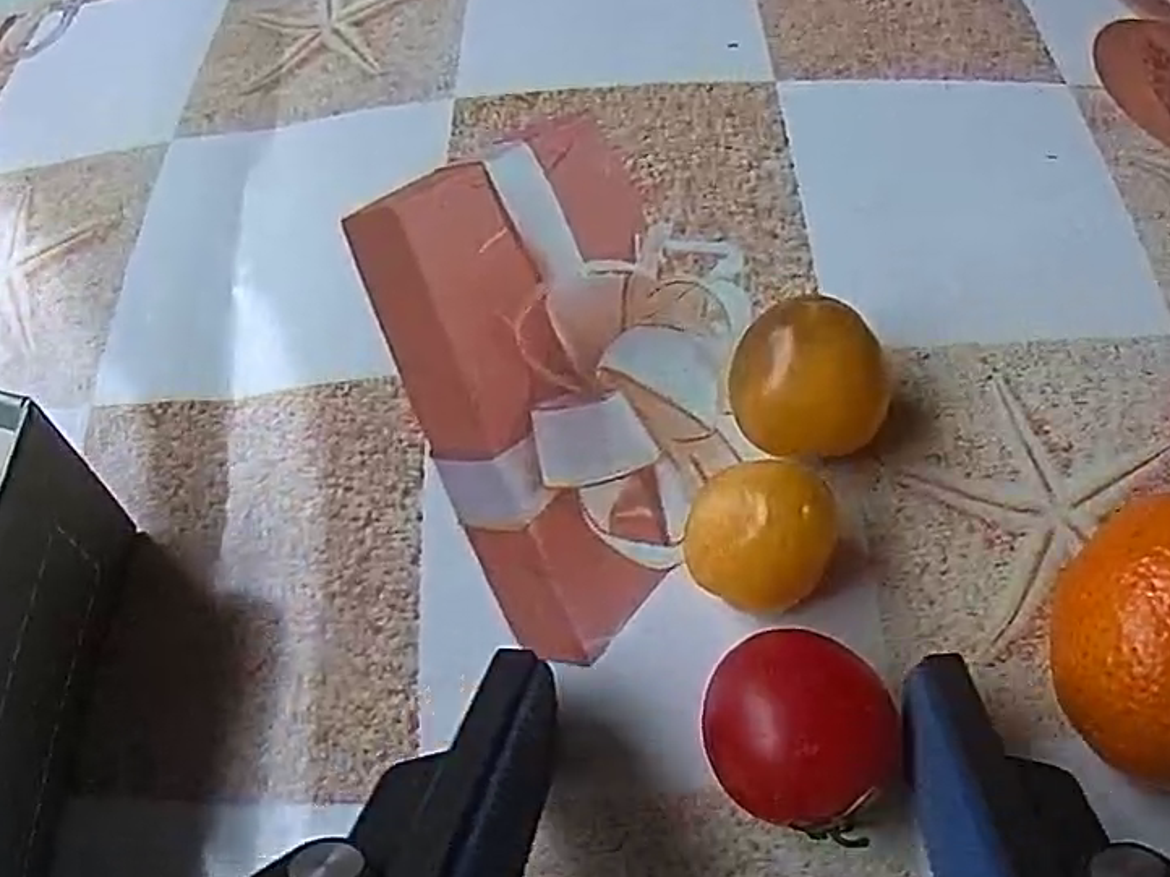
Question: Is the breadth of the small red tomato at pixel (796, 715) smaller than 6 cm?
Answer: Yes

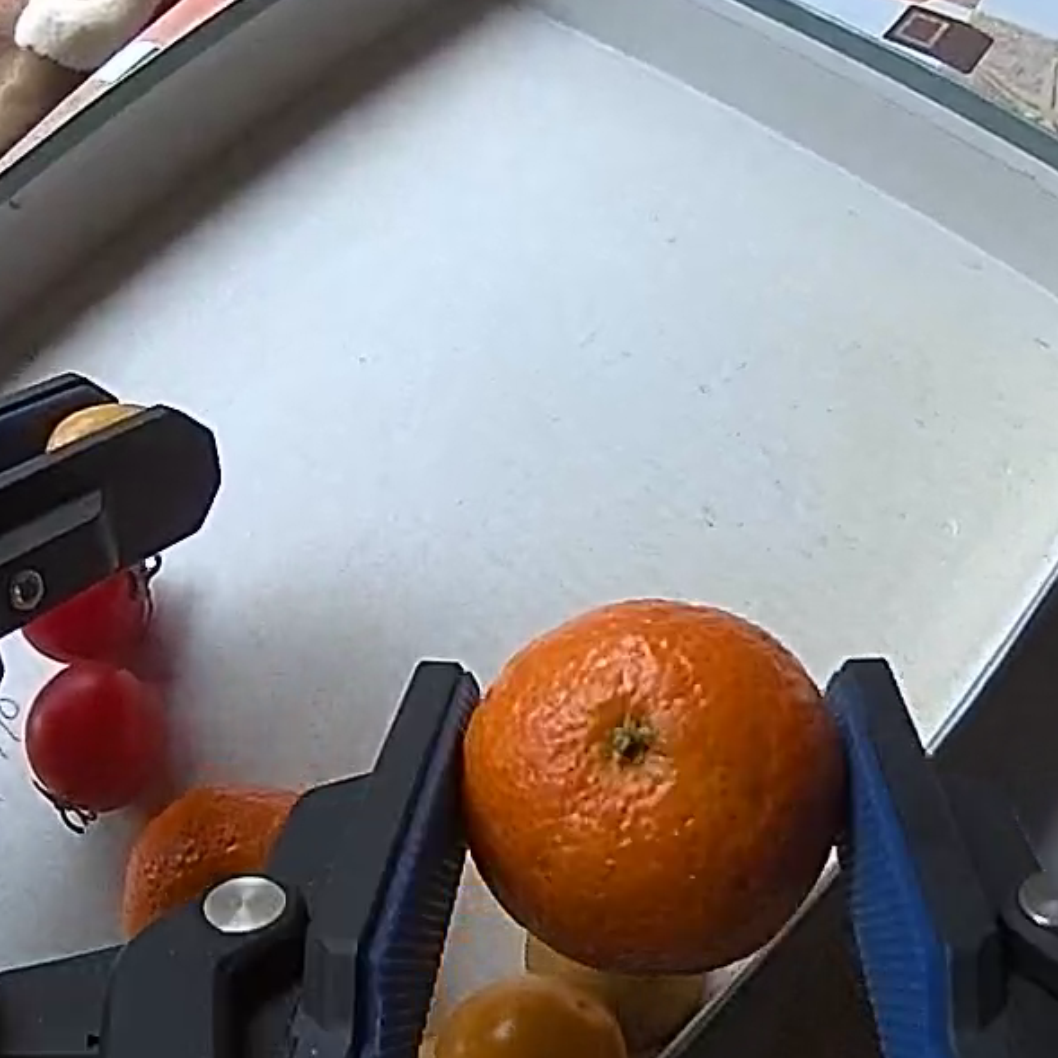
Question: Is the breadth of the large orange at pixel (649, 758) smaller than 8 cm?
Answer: Yes

